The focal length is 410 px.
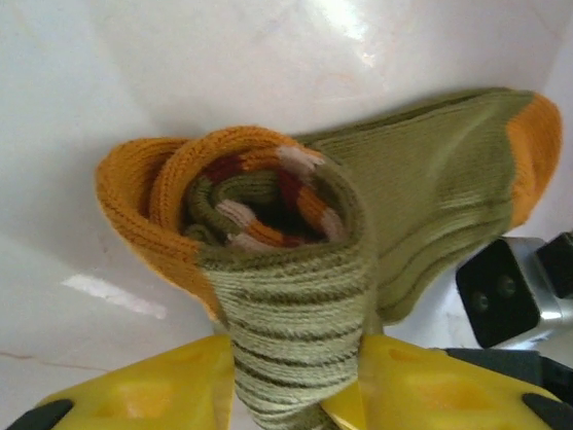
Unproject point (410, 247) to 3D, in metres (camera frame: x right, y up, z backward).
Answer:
(0.049, -0.013, -0.160)

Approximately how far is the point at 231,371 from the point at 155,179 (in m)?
0.05

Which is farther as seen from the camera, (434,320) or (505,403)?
(434,320)

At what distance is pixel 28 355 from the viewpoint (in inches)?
4.08

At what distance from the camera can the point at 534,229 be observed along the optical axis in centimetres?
23.4

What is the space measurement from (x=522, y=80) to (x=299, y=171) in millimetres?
129

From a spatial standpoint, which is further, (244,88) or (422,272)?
(422,272)

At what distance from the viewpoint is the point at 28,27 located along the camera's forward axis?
0.250 ft

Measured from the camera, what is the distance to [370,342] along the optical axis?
8.6 centimetres

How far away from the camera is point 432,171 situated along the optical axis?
14.9 cm

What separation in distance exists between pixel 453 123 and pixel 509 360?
0.269 ft

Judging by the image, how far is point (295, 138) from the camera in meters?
0.12

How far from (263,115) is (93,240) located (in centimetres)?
5.5

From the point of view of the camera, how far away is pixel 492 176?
16.4cm

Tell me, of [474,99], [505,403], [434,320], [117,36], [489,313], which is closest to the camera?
[505,403]

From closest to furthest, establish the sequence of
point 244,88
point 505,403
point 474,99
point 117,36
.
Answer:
1. point 505,403
2. point 117,36
3. point 244,88
4. point 474,99

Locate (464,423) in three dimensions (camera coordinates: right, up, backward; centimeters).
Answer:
(2.6, -3.0, -5.8)

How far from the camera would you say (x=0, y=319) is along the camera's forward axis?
0.316 ft

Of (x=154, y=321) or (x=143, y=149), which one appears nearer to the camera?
(x=143, y=149)

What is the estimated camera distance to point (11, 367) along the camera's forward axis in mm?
103

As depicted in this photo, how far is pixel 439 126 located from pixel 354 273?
8.5cm

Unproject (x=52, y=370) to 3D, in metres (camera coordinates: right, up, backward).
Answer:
(-0.063, -0.042, -0.109)

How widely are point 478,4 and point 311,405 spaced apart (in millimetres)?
141
